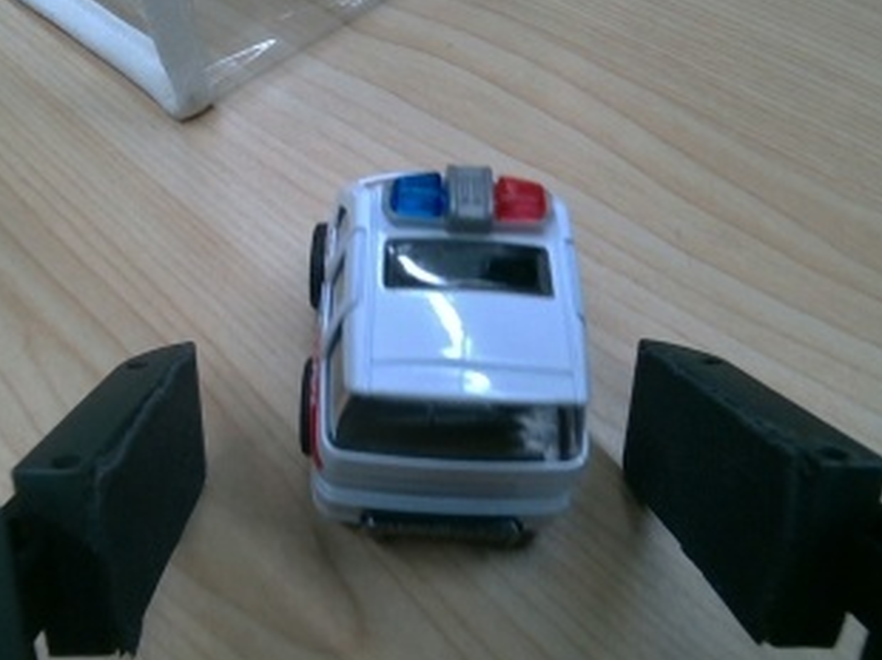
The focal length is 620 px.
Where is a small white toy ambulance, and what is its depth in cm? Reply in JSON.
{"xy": [445, 388], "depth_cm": 7.8}
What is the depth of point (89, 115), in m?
0.144
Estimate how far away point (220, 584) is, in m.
0.095
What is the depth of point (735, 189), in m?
0.138
